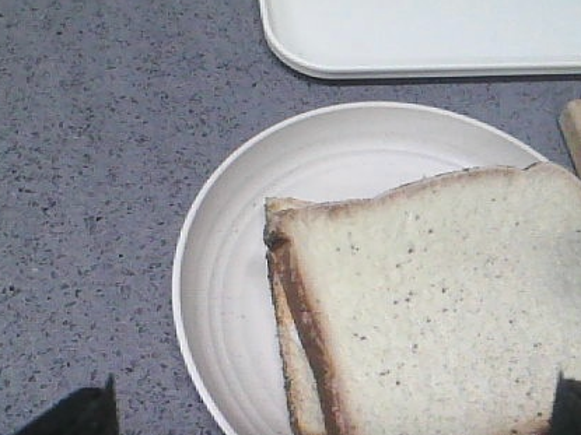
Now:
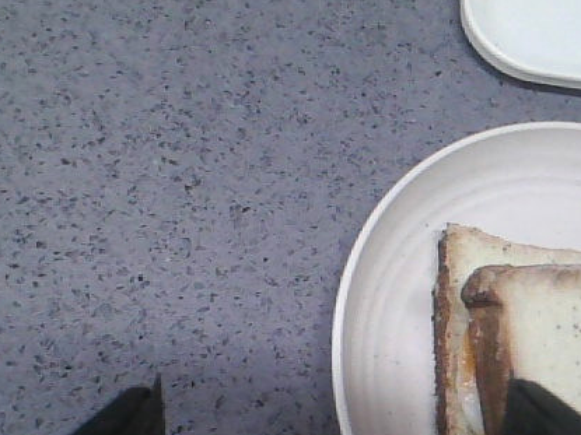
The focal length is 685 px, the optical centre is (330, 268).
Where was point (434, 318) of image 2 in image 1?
[269, 275]
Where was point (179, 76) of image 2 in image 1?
[27, 121]
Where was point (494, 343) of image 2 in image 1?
[289, 270]
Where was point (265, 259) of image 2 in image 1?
[120, 255]
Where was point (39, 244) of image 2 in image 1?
out of view
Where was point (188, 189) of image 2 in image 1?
[45, 210]
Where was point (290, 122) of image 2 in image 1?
[129, 143]
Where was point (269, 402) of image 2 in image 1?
[137, 367]
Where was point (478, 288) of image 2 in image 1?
[268, 230]
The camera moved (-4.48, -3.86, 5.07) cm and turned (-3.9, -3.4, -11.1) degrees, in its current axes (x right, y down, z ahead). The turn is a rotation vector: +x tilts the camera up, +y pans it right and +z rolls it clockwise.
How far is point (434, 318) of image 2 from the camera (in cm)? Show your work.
In image 1: (269, 275)
Lens distortion: small
Corrected for the turn = (269, 275) rotated by (3.9, 3.4, 11.1) degrees = (314, 221)
Parallax in x = 314 - 434 = -120 px
Pixels from centre = 314 - 330 = -16 px
Depth = (focal length * move right - pixels from centre * move ahead) / parallax = (685 * (-4.48) - (-16) * 5.07) / (-120) = (-3068.8 - (-81.12)) / (-120) = -2987.68 / (-120) = 24.9 cm
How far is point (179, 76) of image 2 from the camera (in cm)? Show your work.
In image 1: (27, 121)
Lens distortion: small
Corrected for the turn = (27, 121) rotated by (3.9, 3.4, 11.1) degrees = (107, 24)
Parallax in x = 107 - 179 = -72 px
Pixels from centre = 107 - 330 = -223 px
Depth = (focal length * move right - pixels from centre * move ahead) / parallax = (685 * (-4.48) - (-223) * 5.07) / (-72) = (-3068.8 - (-1130.61)) / (-72) = -1938.19 / (-72) = 26.9 cm
